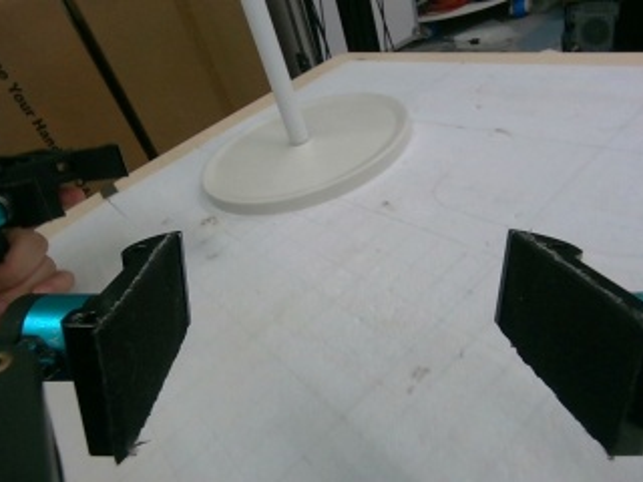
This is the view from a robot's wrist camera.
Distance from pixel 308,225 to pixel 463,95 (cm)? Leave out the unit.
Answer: 22.0
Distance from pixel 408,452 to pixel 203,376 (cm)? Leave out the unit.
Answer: 11.9
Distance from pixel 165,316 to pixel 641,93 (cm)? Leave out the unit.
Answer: 39.0
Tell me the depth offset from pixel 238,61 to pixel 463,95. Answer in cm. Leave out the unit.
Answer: -154.1
